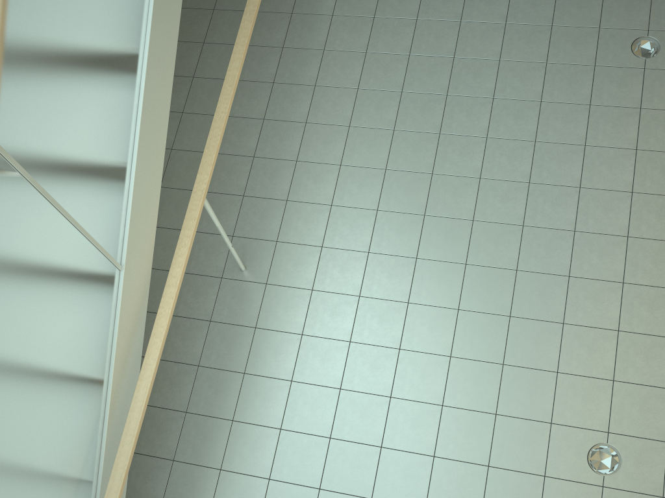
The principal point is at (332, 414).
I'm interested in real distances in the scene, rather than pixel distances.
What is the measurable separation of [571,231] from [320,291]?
5.46ft

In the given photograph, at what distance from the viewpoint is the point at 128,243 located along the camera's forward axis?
2.58 m

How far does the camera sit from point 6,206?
188 centimetres

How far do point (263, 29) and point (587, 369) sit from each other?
353 centimetres

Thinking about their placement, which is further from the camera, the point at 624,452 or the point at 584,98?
the point at 584,98

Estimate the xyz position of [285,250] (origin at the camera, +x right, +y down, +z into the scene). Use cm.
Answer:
(-32, -112, 379)

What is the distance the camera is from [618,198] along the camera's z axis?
3574 mm

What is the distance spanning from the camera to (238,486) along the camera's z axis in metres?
3.44

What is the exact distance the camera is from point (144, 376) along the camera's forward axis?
275cm

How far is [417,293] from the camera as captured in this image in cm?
359

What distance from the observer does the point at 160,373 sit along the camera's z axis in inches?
145

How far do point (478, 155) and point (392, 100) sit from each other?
770 mm

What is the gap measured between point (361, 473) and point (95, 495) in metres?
1.49

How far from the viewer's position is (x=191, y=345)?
3.71 metres

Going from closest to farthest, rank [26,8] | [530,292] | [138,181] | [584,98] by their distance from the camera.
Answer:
[26,8] → [138,181] → [530,292] → [584,98]

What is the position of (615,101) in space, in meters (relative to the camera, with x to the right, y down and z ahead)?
(1.92, -2.12, 3.74)

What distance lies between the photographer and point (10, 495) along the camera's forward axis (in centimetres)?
212

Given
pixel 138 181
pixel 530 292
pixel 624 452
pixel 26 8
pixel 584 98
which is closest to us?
pixel 26 8

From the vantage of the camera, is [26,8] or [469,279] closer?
[26,8]

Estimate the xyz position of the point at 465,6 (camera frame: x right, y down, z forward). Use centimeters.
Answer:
(99, -301, 408)

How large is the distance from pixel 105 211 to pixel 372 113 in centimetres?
238

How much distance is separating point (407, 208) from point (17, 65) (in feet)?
8.14
